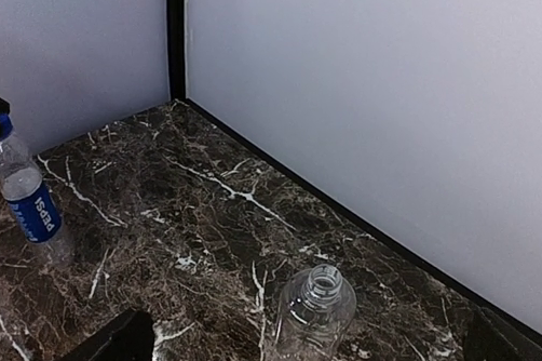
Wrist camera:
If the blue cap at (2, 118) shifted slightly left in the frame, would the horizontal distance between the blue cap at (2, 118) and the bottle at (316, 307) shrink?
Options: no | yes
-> no
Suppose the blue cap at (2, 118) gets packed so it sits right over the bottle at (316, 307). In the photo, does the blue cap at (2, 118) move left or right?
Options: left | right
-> right
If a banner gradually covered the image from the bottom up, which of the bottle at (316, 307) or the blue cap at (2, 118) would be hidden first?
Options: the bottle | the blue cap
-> the bottle
